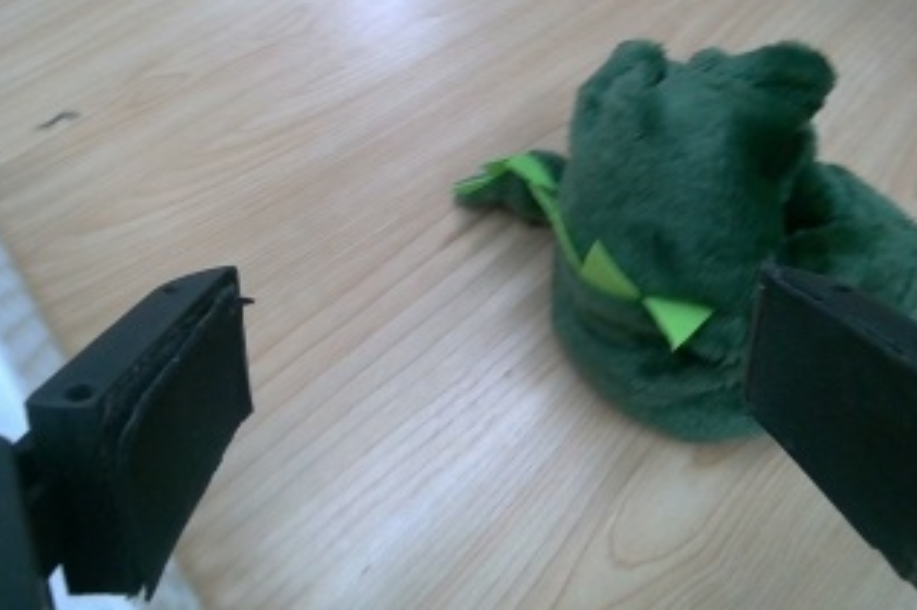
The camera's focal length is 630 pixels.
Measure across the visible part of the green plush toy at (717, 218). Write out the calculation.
Real size ≈ 9.2 cm
Endpoints: (559, 332), (813, 150)
Size in pixels = √((813 - 559)² + (332 - 150)²) = 312 px
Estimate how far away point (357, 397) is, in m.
0.223
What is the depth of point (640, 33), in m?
0.312
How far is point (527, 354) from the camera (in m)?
0.228
